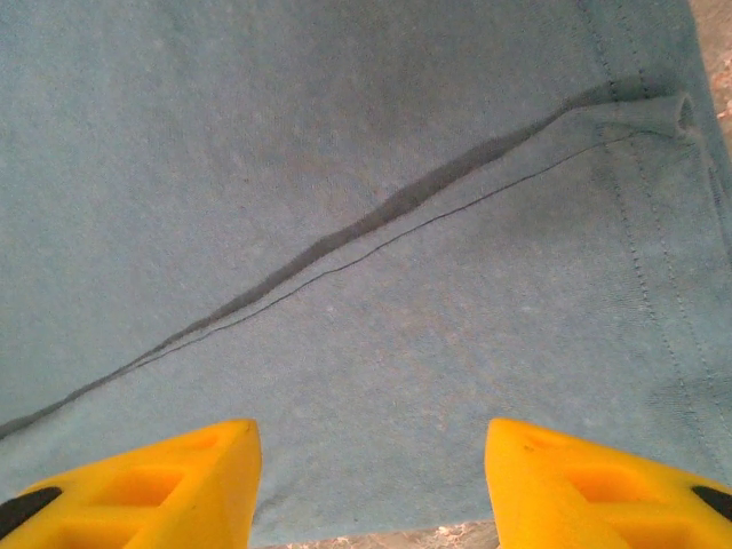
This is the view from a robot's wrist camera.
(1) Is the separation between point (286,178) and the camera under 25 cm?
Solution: yes
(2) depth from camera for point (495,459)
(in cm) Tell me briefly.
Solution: 8.6 cm from the camera.
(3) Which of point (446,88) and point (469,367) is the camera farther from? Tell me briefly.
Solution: point (469,367)
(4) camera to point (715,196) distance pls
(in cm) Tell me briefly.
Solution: Close to 11.2 cm.
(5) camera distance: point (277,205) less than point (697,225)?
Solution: no
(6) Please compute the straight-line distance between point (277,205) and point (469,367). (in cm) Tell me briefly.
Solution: Looks like 8.5 cm.
